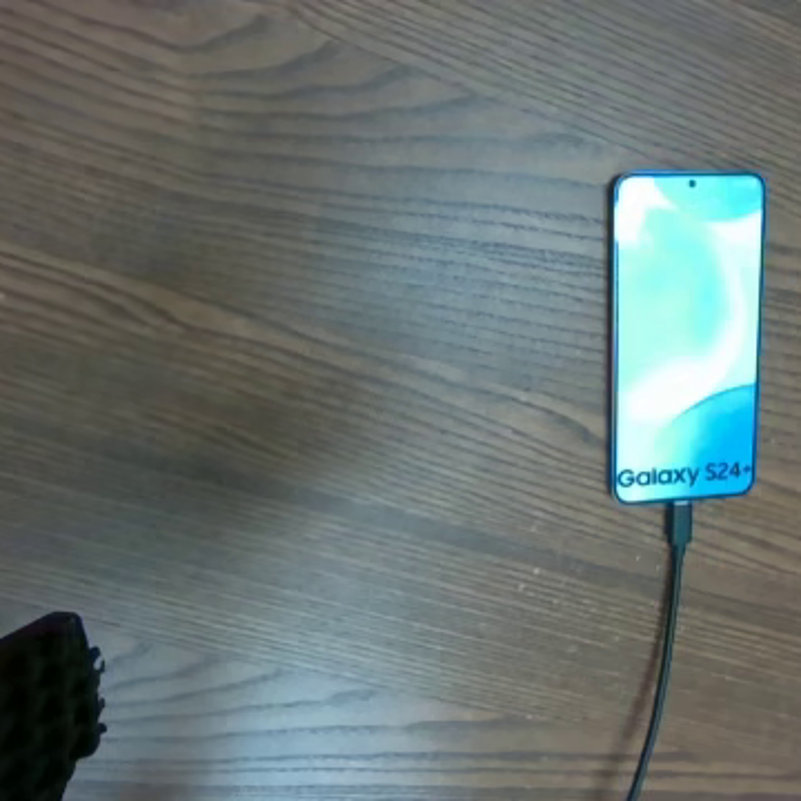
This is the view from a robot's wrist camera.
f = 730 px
[INFO] fingertips to the phone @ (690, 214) (inches): 11.5
